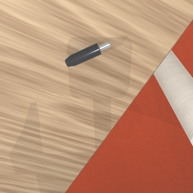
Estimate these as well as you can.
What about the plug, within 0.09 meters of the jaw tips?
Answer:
No.
